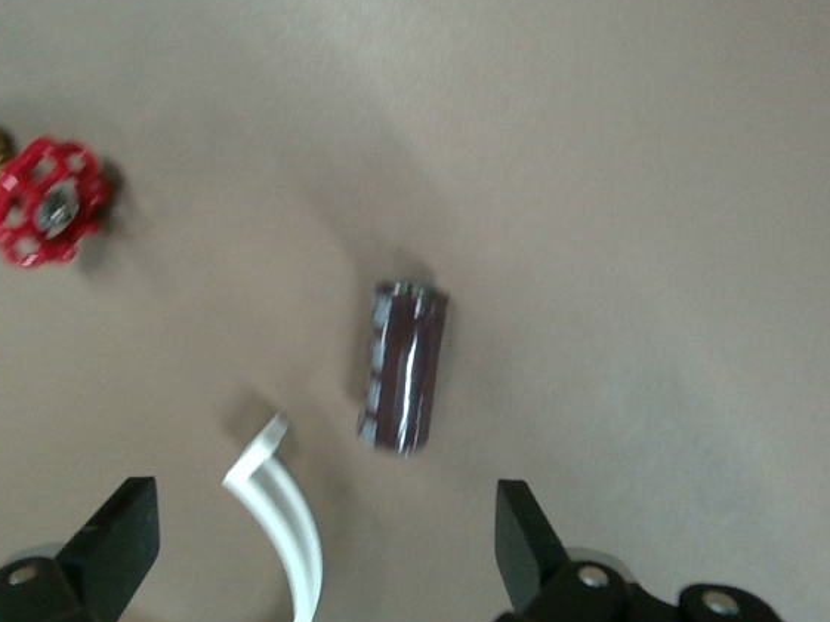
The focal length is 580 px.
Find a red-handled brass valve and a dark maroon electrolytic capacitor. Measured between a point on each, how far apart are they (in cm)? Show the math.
Red-handled brass valve: at (34, 199), depth ~ 20.1 cm
Dark maroon electrolytic capacitor: at (401, 366), depth ~ 21.4 cm
Difference across the image ~ 14.4 cm
Depth difference = 21.4 - 20.1 = 1.3 cm
Total distance = sqrt(difference across the image**2 + depth difference**2) = sqrt(14.4**2 + 1.3**2) = 14.5 cm
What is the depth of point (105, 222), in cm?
24.4
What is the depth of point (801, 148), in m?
0.20
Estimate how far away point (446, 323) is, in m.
0.23
